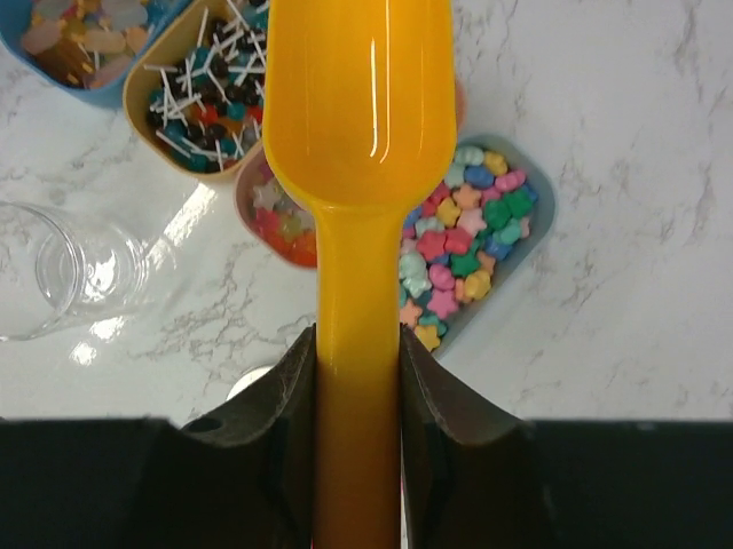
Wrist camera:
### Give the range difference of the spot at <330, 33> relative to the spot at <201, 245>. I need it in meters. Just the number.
-0.248

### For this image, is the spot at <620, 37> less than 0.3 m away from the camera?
No.

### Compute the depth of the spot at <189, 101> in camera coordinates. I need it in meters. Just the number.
0.334

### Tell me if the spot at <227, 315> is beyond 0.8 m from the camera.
No.

